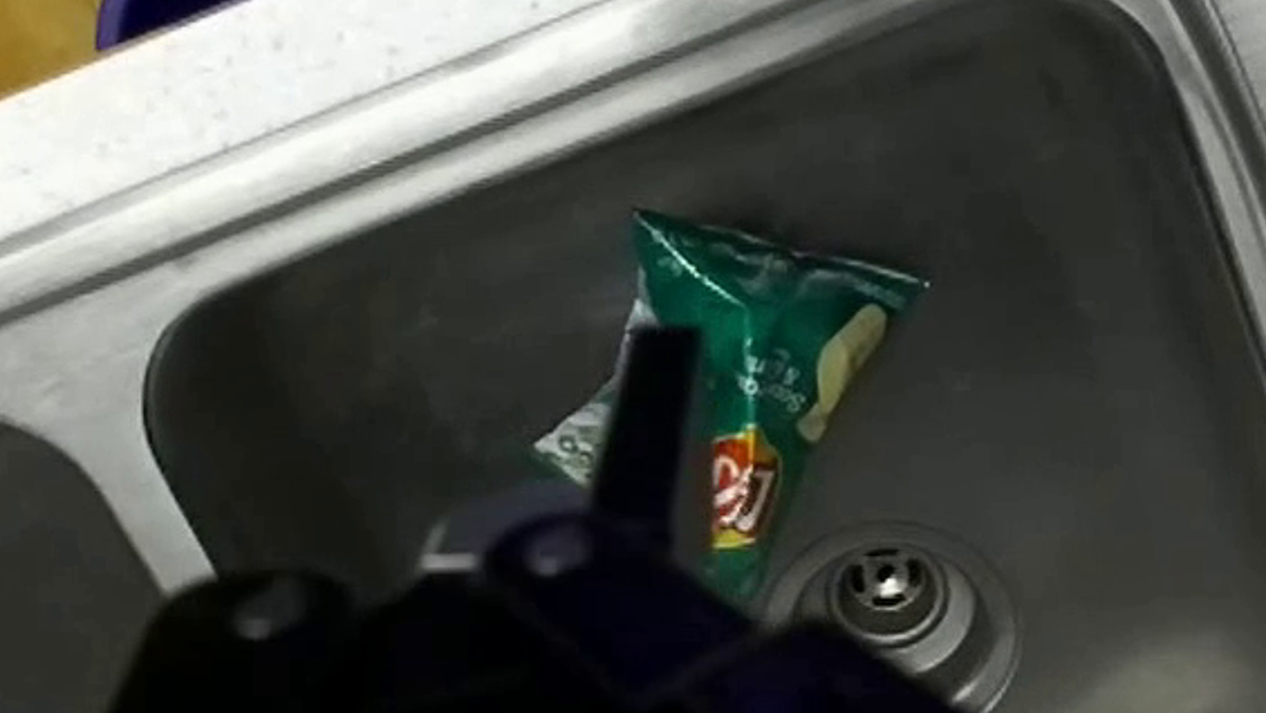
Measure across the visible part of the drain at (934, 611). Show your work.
Real size ≈ 10.7 cm
Endpoints: (803, 551), (1016, 650)
Apparent size = √((1016 − 803)² + (650 − 551)²) = 235 px
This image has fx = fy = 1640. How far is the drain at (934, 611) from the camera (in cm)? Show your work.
Depth = focal length × real size ÷ apparent size = 1640 × 10.7 ÷ 235 = 74.7 cm
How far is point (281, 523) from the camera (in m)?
0.608
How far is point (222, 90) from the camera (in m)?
0.505
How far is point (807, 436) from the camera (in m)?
0.648
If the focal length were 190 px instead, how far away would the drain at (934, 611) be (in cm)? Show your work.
Depth = focal length × real size ÷ apparent size = 190 × 10.7 ÷ 235 = 8.7 cm
